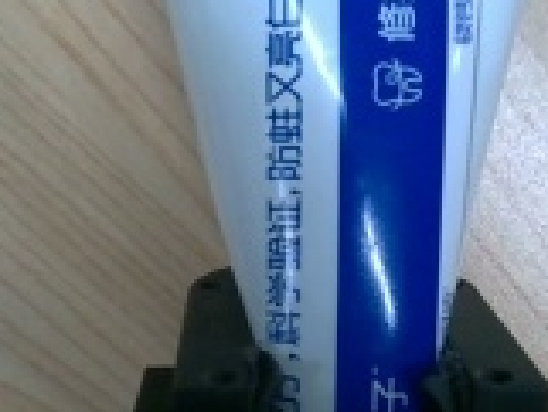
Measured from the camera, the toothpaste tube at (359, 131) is 3in away.
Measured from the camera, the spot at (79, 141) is 5in away.
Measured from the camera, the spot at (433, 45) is 3in away.
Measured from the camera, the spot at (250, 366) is 3in away.
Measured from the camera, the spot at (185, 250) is 5in away.
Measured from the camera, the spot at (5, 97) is 5in away.
